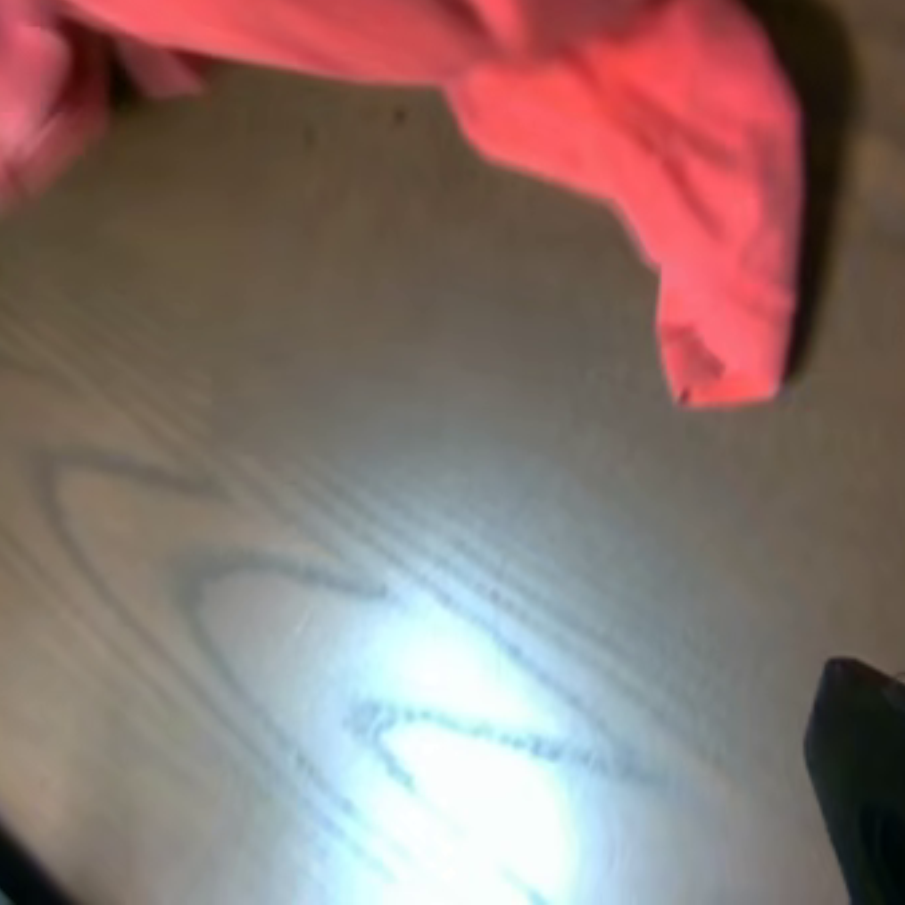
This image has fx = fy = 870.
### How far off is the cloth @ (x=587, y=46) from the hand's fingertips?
~22.5 cm

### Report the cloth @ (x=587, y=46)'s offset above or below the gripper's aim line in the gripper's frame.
up by 6.5 cm

